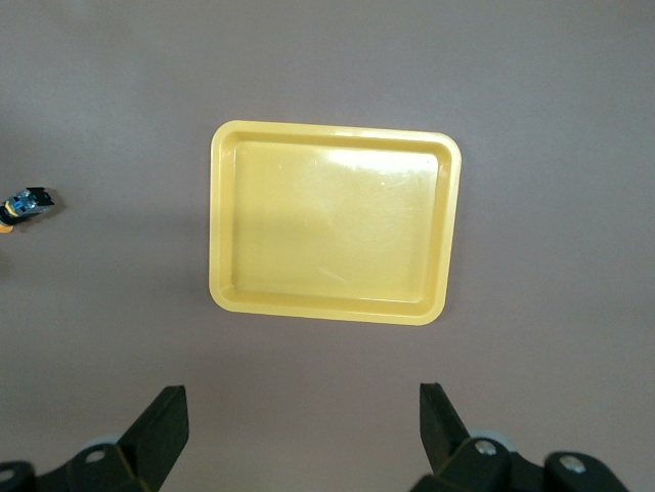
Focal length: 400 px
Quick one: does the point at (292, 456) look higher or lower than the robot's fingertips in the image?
lower
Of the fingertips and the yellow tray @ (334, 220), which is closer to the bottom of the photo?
the fingertips
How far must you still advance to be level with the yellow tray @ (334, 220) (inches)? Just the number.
16.2
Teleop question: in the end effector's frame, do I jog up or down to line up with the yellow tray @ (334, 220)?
up
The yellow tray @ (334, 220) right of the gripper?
yep
